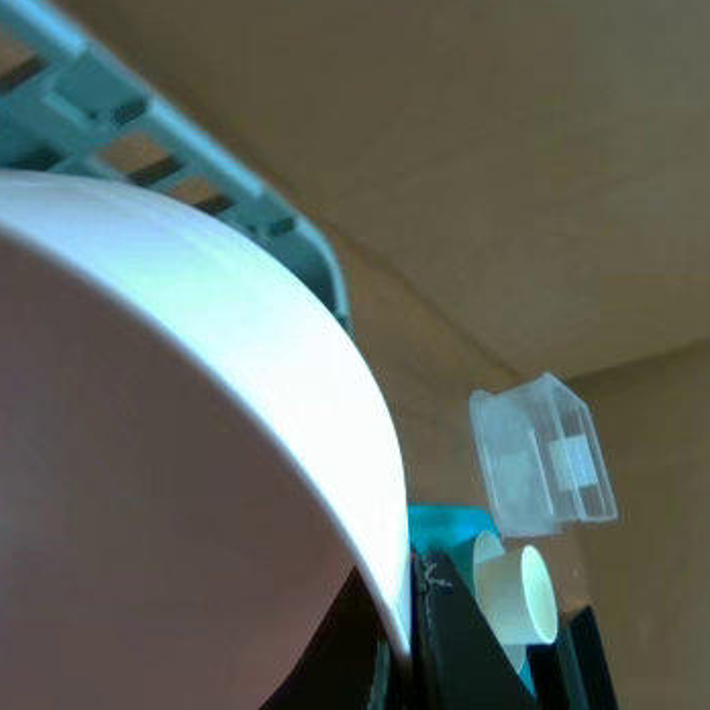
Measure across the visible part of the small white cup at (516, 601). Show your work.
True span ~ 6.9 cm
Endpoints: (505, 554), (527, 643)
Span in the image = sqrt((527 - 505)**2 + (643 - 554)**2) = 92 px
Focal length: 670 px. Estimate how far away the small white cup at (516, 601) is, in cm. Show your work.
Depth = focal length * true span / span in the image = 670 * 6.9 / 92 = 50.2 cm
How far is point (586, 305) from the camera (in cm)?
93.5
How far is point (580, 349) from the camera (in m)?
1.121
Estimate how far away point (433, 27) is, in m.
0.422
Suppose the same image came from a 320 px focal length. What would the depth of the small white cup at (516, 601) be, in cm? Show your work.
Depth = focal length * true span / span in the image = 320 * 6.9 / 92 = 24.0 cm
